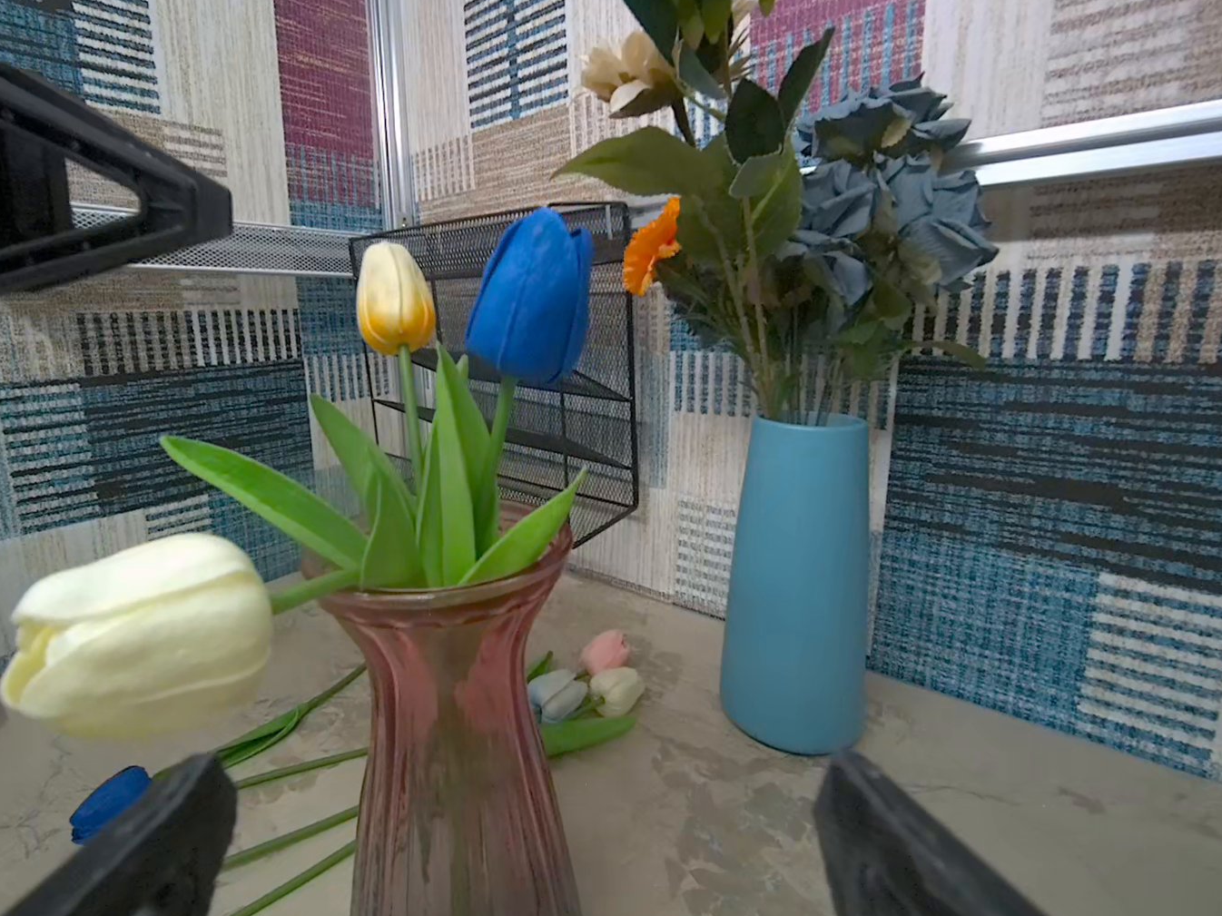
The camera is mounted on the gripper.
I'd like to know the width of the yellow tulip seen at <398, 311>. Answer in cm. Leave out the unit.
3.1
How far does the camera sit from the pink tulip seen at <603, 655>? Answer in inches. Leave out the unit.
19.9
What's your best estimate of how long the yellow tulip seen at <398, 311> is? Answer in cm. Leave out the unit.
4.6
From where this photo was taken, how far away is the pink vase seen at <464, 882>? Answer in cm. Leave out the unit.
21.4
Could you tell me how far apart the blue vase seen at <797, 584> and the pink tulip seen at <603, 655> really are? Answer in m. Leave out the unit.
0.170
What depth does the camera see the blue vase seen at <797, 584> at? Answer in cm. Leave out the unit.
40.5
